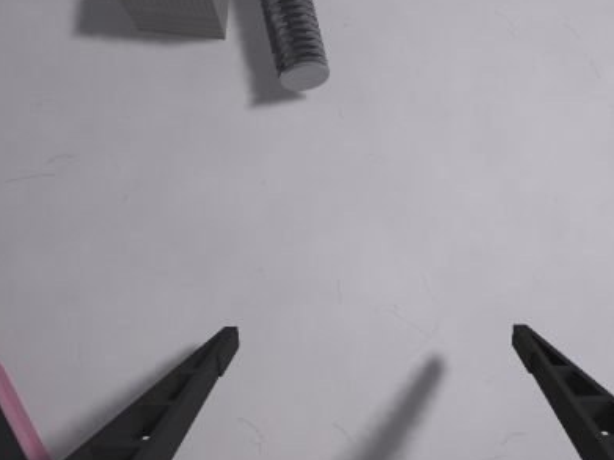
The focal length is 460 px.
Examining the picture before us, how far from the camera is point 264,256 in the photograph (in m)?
0.18

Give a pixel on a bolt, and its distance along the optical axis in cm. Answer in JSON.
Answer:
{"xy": [289, 16], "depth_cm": 16.9}

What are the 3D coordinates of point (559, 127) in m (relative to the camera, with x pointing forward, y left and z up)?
(0.186, -0.111, 0.045)

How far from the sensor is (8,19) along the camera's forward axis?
19.6 centimetres

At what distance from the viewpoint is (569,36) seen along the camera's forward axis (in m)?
0.19

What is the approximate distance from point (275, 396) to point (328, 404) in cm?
2.0

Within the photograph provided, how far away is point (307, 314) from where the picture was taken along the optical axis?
0.17 metres

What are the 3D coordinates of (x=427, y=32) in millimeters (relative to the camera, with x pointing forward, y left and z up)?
(194, -53, 86)

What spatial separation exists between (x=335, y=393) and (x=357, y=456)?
0.078ft

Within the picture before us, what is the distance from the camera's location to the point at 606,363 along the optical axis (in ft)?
0.55

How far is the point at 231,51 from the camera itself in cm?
19.3

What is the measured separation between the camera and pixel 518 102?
18.8cm

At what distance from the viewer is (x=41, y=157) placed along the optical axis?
18.6 cm
